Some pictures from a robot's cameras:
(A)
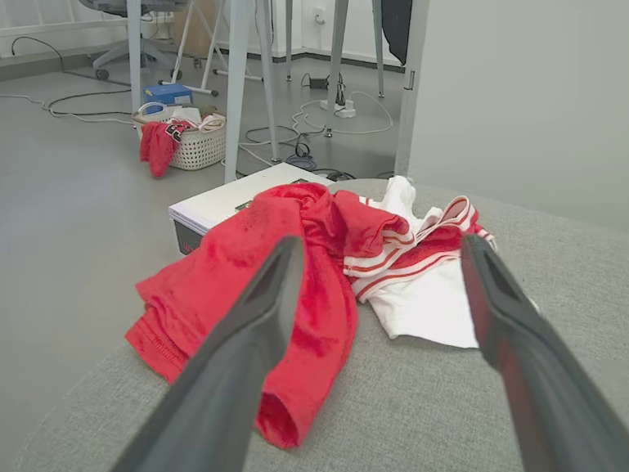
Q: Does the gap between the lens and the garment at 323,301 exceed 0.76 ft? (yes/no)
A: Yes.
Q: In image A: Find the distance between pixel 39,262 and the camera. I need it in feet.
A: 3.5
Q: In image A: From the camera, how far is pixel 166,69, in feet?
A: 8.1
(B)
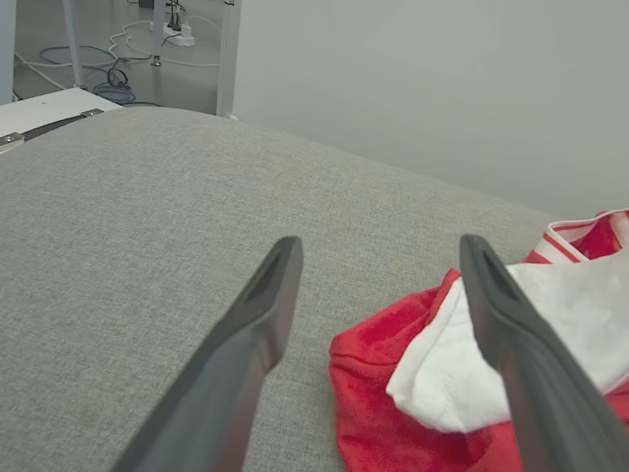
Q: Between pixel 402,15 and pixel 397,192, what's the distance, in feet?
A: 1.1
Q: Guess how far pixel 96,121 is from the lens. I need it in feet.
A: 1.4
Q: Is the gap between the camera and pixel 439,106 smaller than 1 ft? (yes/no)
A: No.
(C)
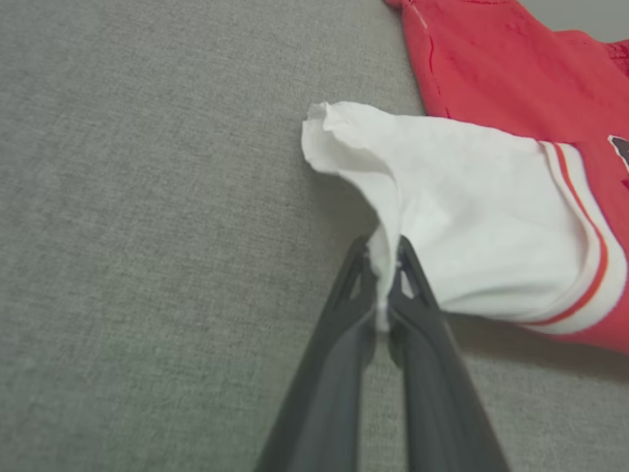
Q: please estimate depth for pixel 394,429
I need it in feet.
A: 0.4
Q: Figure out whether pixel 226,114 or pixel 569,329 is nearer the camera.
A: pixel 569,329
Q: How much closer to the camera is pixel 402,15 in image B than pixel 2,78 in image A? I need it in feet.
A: 6.4
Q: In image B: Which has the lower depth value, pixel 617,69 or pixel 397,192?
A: pixel 397,192
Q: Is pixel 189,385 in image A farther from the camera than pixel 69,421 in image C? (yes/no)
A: No.
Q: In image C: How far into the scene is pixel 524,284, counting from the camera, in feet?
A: 0.4
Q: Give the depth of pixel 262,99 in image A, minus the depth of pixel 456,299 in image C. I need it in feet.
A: 6.7
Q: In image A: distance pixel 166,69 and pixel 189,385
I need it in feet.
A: 9.0
